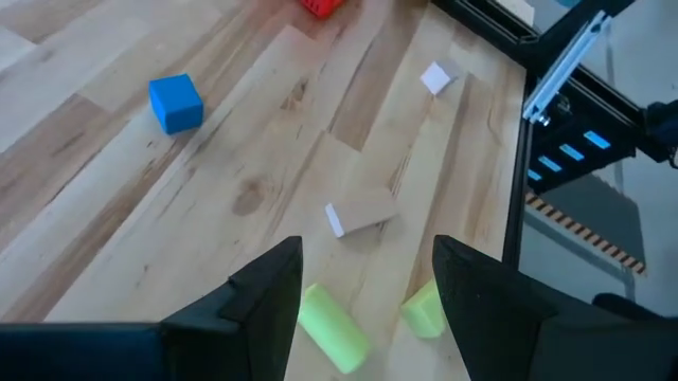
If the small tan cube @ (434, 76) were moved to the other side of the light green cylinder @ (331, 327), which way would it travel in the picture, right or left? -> left
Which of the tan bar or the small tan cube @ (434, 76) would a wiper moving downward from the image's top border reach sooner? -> the small tan cube
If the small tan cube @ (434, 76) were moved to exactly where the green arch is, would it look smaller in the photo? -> no
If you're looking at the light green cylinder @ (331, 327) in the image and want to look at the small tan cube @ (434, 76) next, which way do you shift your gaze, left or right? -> right
